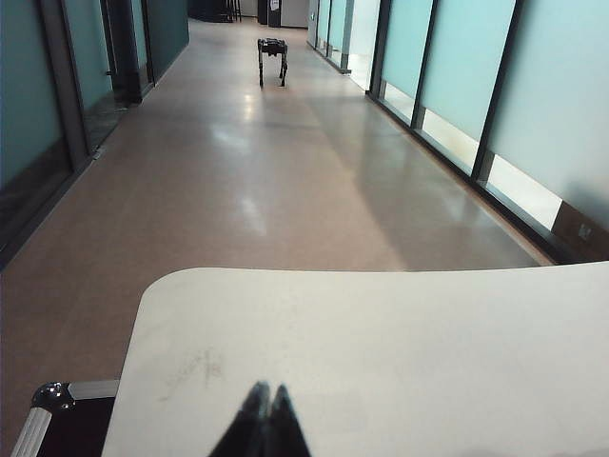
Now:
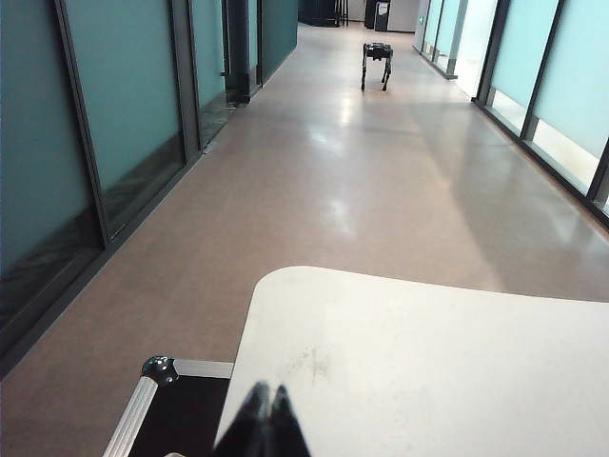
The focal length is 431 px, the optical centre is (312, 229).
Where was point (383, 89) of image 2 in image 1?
[282, 84]
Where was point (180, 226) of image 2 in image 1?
[72, 239]
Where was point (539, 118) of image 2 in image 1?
[426, 108]
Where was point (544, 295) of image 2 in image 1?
[442, 270]
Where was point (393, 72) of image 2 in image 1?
[289, 68]
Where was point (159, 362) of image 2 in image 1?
[51, 389]
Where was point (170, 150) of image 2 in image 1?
[54, 158]
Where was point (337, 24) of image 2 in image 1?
[230, 19]
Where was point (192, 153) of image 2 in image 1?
[80, 160]
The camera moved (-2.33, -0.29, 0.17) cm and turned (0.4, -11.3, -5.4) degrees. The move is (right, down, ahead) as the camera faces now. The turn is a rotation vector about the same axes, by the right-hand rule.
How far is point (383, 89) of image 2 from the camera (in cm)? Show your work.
Same point in image 1: (282, 84)
Lens distortion: small
With the camera's turn undone = (282, 84) rotated by (-0.4, 11.3, 5.4) degrees = (381, 88)
Disparity in x = 381 - 383 = -2 px, too small to triangulate
Depth by eye ≈ 497.1 cm
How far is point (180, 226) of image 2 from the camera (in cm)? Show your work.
Same point in image 1: (72, 239)
Lens distortion: small
With the camera's turn undone = (72, 239) rotated by (-0.4, 11.3, 5.4) degrees = (173, 224)
Disparity in x = 173 - 180 = -7 px, too small to triangulate
Depth by eye ≈ 202.7 cm
